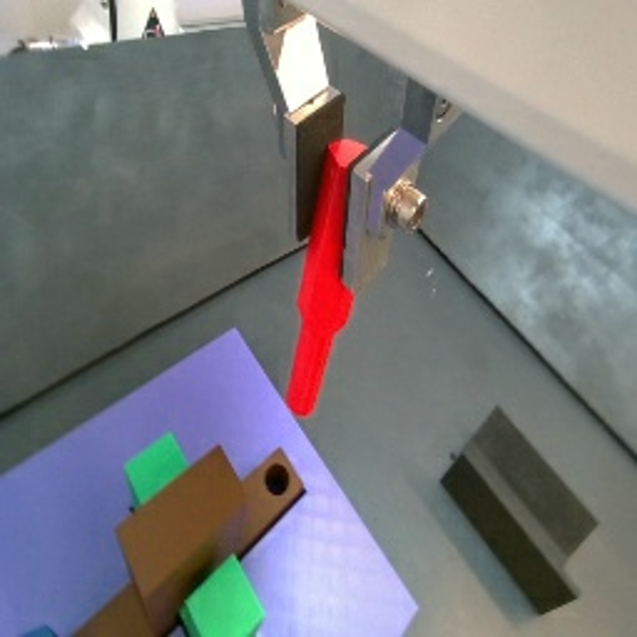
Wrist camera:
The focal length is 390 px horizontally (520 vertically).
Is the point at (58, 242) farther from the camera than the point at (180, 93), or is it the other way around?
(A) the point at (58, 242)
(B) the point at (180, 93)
B
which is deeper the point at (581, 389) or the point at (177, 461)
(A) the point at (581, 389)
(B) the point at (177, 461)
A
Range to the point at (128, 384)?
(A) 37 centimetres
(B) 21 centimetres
A
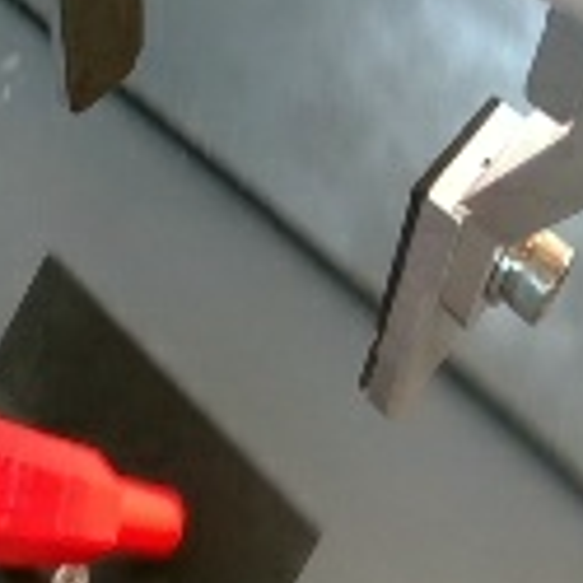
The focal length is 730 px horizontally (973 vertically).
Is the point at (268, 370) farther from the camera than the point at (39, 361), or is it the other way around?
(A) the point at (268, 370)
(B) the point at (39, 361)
A
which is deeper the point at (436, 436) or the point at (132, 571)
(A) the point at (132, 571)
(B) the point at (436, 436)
B
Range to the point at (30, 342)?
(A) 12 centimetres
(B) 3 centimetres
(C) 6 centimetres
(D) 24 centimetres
D
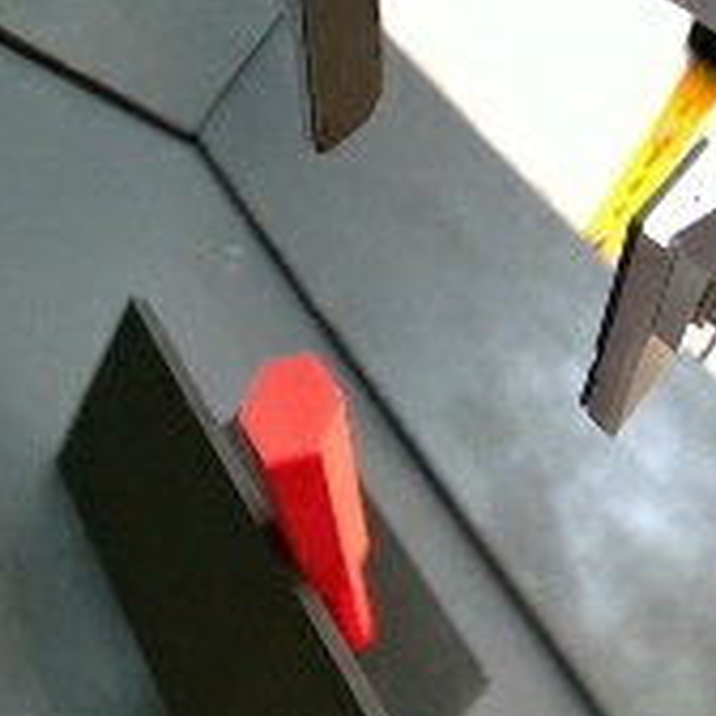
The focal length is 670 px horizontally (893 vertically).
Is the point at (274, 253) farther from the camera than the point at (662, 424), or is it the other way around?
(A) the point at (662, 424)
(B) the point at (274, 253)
B
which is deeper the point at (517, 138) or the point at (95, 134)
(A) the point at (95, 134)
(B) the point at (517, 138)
B
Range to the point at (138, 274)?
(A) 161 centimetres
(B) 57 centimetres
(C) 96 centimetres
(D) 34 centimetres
D
